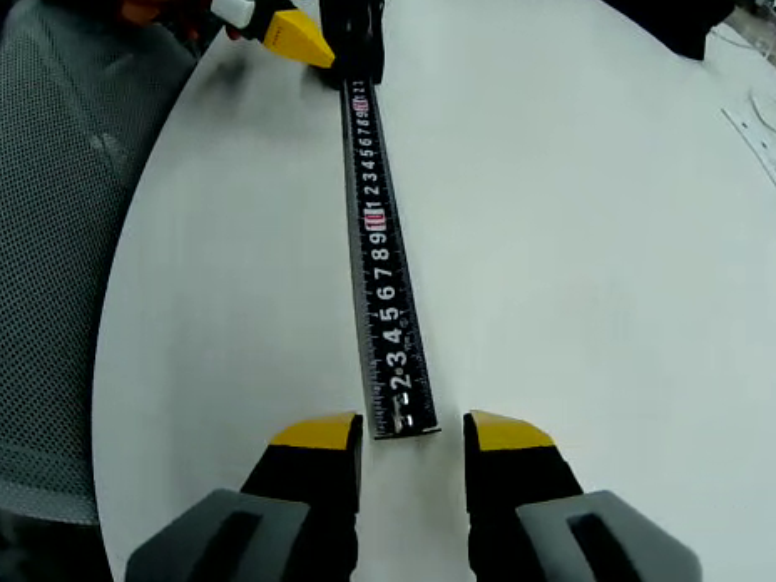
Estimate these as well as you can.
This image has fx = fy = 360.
1. To pick up the tape measure seen at (x=390, y=335), how wide is it across?
2.5 cm
